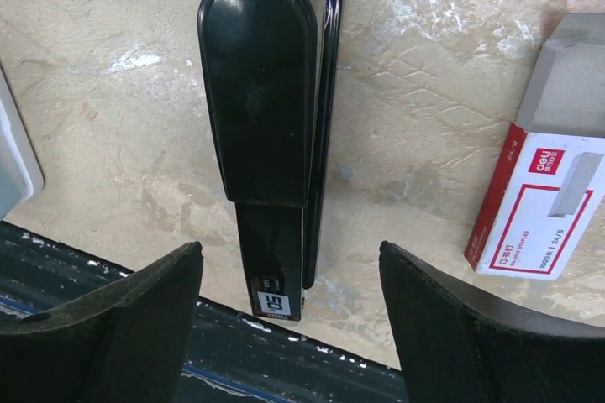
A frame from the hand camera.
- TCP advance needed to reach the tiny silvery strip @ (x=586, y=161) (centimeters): 2
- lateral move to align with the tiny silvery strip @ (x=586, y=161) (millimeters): 112 right
